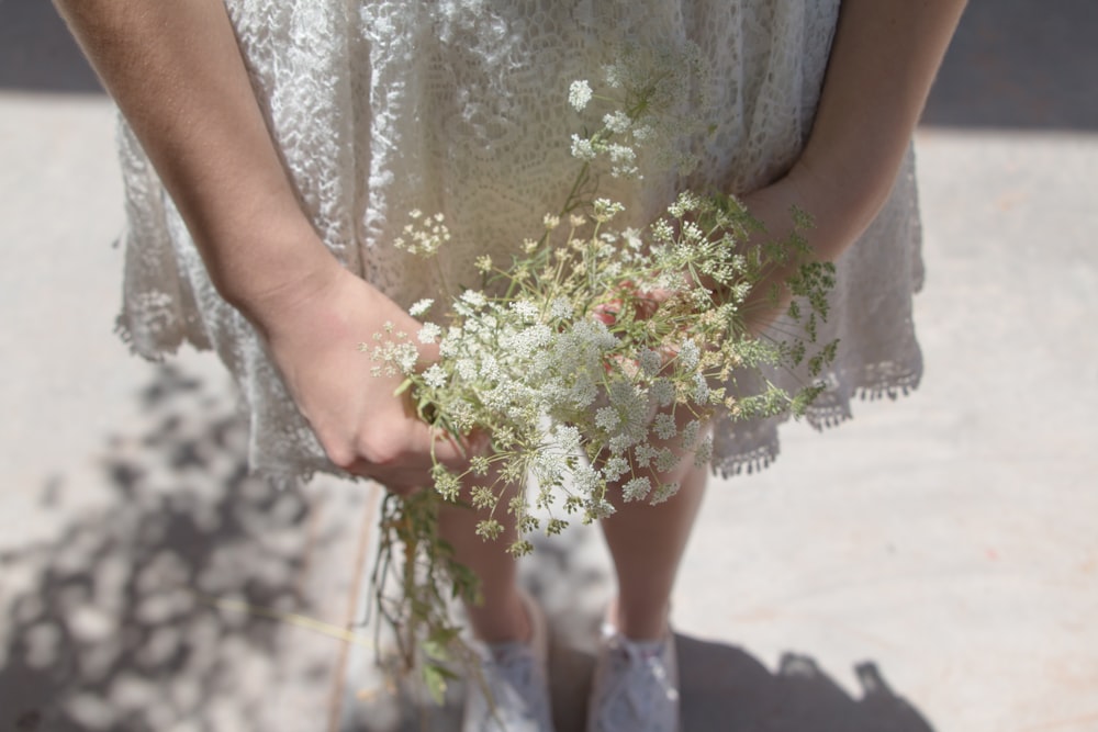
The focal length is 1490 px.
[request] the depth at the bouquet at <591, 356>?
[reply] 64.8cm
[request] Does the bouquet at <591, 356> measure wider than 30cm across?
[reply] no
